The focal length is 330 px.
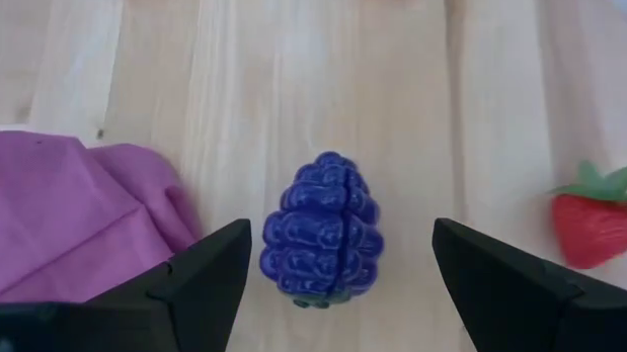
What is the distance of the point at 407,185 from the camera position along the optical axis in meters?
0.16

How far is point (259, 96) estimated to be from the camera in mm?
178

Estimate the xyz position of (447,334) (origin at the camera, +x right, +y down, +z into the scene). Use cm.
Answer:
(6.1, 7.3, 14.8)

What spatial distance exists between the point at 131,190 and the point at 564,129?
212 mm

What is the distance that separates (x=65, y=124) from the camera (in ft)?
0.61

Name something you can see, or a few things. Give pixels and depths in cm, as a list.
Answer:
- red toy strawberry [595,222]: 12.9 cm

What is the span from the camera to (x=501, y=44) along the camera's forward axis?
0.17m

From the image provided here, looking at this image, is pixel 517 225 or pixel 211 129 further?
pixel 211 129

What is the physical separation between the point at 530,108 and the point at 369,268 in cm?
12.0

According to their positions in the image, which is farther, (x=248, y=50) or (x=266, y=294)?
(x=248, y=50)

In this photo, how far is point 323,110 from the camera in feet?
0.57

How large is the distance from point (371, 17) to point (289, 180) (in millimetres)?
102

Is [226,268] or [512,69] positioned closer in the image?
[226,268]

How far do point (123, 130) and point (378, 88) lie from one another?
142mm

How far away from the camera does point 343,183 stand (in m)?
0.12

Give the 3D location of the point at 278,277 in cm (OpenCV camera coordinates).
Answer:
(-1.3, 3.6, 11.6)

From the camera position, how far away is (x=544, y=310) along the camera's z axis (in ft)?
0.20

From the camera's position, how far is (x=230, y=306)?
0.09 metres
